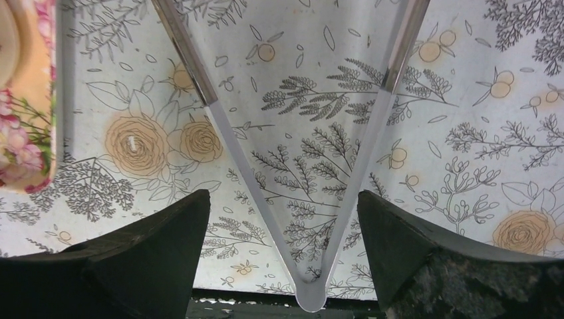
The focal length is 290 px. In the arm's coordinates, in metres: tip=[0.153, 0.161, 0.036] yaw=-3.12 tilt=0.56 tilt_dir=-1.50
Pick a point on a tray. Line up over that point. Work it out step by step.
Tray: at (30, 109)
Where the gripper would land: (285, 175)
Error right in the picture ~ -0.149 m
Error up in the picture ~ 0.043 m
Picture right, in the arm's axes = (cos(yaw), sin(yaw)) = (cos(-3.12), sin(-3.12)) = (-1.000, -0.022)
Picture up, in the arm's axes = (-sin(yaw), cos(yaw)) = (0.022, -1.000)
Move = error right * picture right + error up * picture up = -0.149 * (-1.000, -0.022) + 0.043 * (0.022, -1.000) = (0.150, -0.040) m
New position = tip + move = (0.153, 0.161) + (0.150, -0.040) = (0.303, 0.121) m
Distance to move = sqrt(0.150**2 + (-0.040)**2) = 0.155 m
Already lined up (within 0.02 m)? 0.155 >= 0.02, so no
